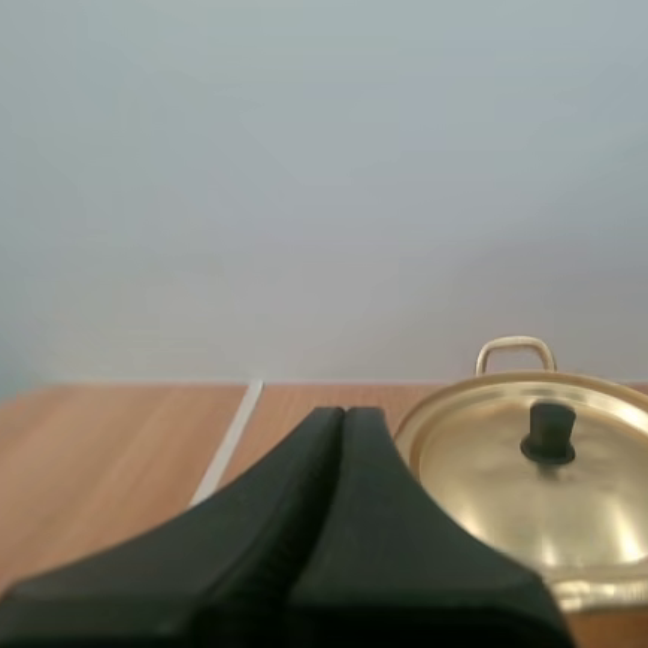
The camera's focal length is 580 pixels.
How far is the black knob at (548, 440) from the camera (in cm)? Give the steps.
Actual size ≈ 3.1 cm
Edge pixels: (544, 464), (556, 404)
Size in pixels = sqrt((556 - 544)^2 + (464 - 404)^2) = 61 px
Distance = focal length * actual size / size in pixels = 580 * 3.1 / 61 = 29.5 cm
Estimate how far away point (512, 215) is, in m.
0.463
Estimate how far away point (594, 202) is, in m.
0.458
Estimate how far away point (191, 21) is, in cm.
41.1
